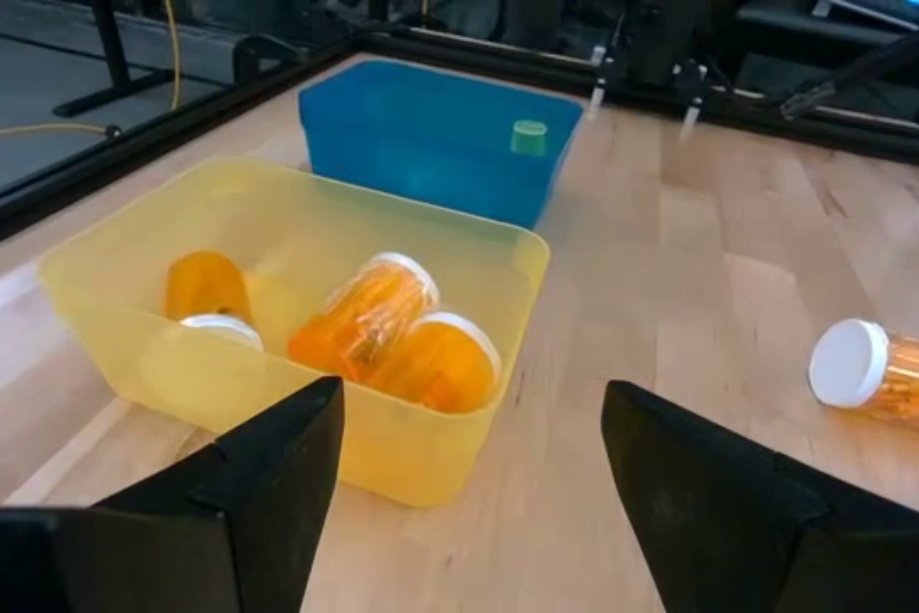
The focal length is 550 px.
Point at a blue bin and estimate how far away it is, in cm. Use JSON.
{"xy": [451, 111], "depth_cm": 46.4}
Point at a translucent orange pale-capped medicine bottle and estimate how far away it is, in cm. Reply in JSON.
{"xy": [884, 373], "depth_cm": 27.0}
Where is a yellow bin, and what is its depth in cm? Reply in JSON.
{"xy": [296, 223], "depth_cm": 31.2}
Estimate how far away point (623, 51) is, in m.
0.664
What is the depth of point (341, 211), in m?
0.298
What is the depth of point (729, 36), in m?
1.013
